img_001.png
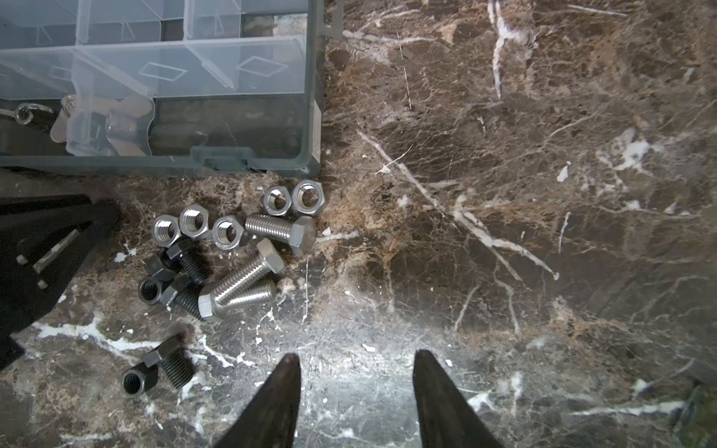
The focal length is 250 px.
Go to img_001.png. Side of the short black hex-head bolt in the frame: left.
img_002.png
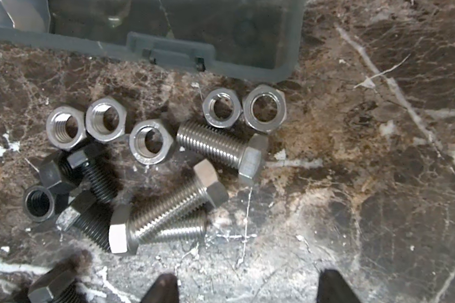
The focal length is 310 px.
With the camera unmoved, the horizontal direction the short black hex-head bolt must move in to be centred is right.
